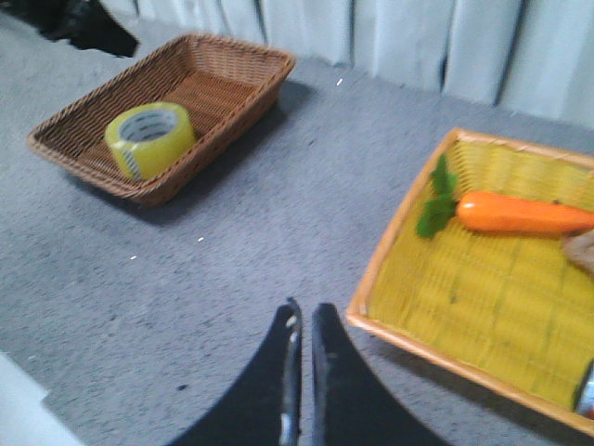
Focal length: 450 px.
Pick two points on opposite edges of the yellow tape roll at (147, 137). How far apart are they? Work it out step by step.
True size ≈ 10.5 cm
Opposite edges: (114, 156), (188, 119)
Size in the image = √((188 − 114)² + (156 − 119)²) = 83 px
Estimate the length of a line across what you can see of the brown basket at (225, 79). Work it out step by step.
True size ≈ 33.5 cm
Opposite edges: (81, 177), (278, 51)
Size in the image = √((278 − 81)² + (177 − 51)²) = 234 px
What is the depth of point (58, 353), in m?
0.458
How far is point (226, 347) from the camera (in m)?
0.443
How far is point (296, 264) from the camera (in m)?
0.503
